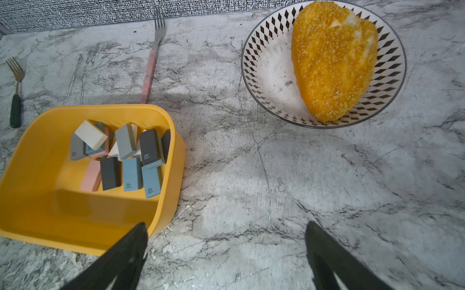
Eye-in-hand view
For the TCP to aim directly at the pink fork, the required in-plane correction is 15.7 cm to the left and 16.1 cm up.
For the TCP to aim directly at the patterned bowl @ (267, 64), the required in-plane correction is 6.4 cm to the right and 7.3 cm up.
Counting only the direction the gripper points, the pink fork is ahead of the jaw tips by 38.3 cm.
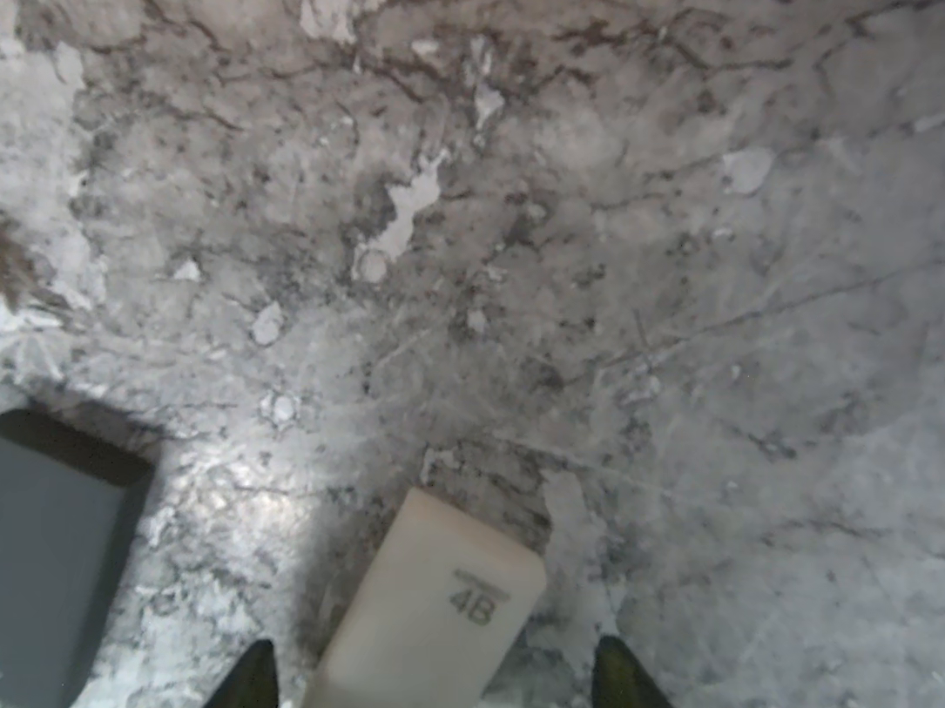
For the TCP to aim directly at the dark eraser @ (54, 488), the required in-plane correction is 6.0 cm to the left and 2.9 cm up.
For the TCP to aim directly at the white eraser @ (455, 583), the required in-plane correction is 0.2 cm to the right and 1.6 cm up.
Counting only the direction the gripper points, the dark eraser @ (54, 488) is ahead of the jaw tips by 0.9 cm.
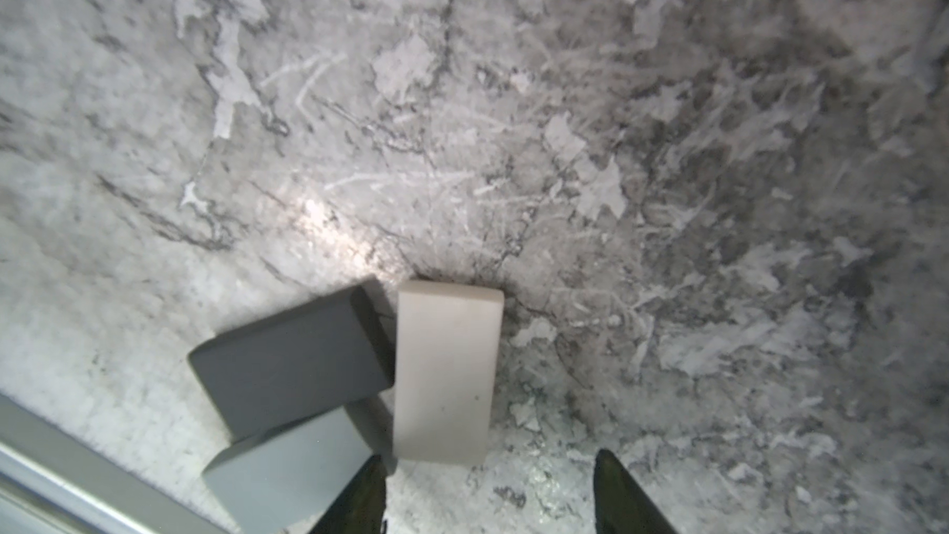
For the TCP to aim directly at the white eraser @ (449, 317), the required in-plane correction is 1.1 cm to the left and 4.2 cm up.
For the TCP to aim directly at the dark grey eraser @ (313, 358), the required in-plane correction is 4.5 cm to the left and 3.1 cm up.
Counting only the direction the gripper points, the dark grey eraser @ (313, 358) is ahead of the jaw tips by 0.7 cm.
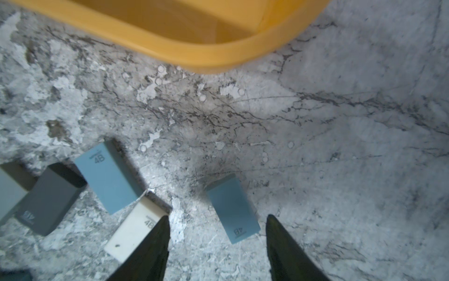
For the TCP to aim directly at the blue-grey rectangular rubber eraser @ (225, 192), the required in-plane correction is 0.4 cm to the right and 0.3 cm up.
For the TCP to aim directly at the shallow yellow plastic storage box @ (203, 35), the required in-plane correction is 1.2 cm to the left and 9.7 cm up.
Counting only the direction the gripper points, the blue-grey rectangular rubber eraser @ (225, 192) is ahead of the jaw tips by 2.3 cm.
